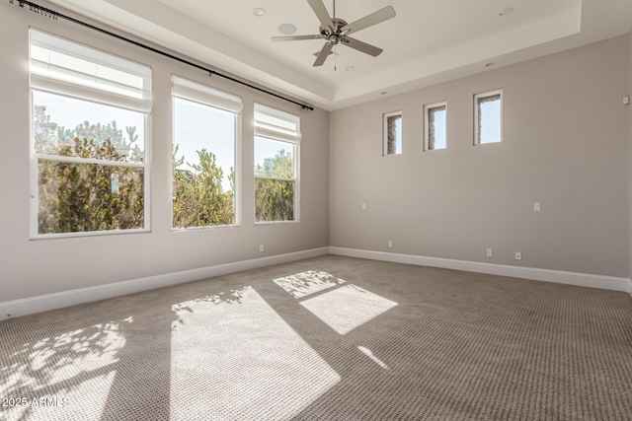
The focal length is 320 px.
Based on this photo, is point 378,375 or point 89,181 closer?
point 378,375

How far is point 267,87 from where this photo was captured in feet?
18.3

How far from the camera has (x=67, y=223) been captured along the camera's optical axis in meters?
3.50

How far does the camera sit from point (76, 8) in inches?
133

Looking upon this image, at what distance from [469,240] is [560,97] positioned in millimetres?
2347

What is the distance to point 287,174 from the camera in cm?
625

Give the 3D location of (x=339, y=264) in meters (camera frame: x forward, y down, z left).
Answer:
(5.80, 0.97, -0.42)

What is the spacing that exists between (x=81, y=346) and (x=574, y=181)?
226 inches

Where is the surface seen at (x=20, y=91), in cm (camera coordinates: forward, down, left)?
(314, -116, 287)

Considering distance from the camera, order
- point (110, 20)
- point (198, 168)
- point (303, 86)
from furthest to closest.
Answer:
point (303, 86) → point (198, 168) → point (110, 20)

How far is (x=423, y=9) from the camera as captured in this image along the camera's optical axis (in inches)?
153

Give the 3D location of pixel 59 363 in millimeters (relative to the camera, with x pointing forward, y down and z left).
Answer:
(2211, 1045, 1750)

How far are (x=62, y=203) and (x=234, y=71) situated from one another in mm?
2943

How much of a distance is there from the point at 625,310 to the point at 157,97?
5.80 meters

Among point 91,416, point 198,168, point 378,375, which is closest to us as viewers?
point 91,416

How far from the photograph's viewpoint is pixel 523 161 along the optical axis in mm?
4703

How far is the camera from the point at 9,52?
10.1 ft

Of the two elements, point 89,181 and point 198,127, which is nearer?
point 89,181

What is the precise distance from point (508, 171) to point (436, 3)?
2583 mm

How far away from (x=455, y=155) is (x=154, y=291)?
4911 millimetres

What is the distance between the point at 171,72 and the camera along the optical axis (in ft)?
14.1

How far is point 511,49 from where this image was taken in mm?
4383
